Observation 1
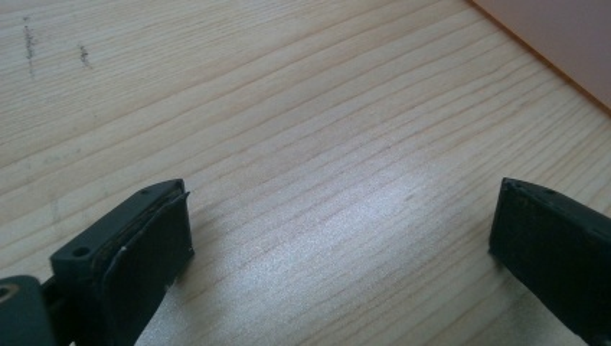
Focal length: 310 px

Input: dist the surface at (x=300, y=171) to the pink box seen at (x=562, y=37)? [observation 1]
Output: 11.8 cm
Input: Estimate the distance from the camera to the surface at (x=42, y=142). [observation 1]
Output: 12.1 cm
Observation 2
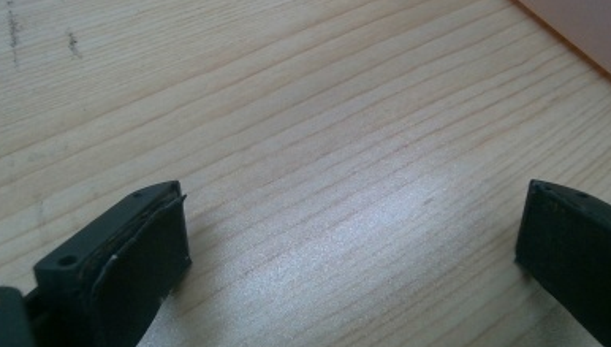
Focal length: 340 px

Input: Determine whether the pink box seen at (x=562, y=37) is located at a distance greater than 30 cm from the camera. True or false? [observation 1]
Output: false
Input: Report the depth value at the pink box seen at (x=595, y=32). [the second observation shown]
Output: 12.3 cm
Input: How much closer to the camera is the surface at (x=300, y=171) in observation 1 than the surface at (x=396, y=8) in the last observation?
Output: 3.1 cm
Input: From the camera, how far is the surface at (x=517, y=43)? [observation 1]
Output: 14.2 cm
